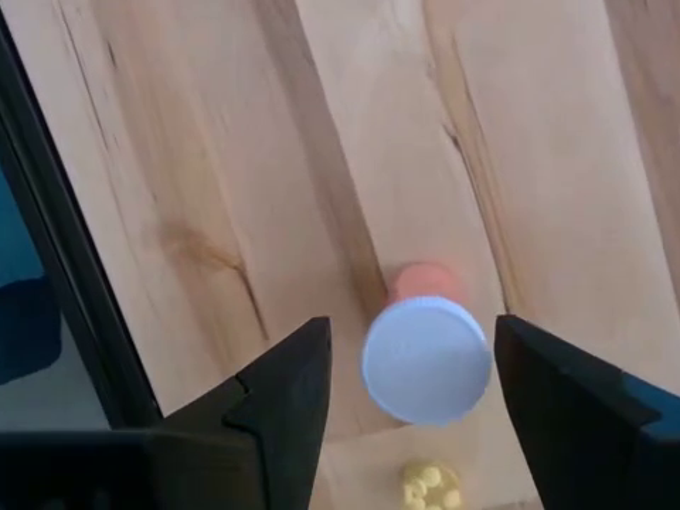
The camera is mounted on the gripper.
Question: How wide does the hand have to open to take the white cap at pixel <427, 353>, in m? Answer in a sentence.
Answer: The white cap at pixel <427, 353> is roughly 0.026 meters across.

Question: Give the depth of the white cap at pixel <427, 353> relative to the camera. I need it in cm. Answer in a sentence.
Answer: The camera sees the white cap at pixel <427, 353> at a depth of 9.2 centimeters.

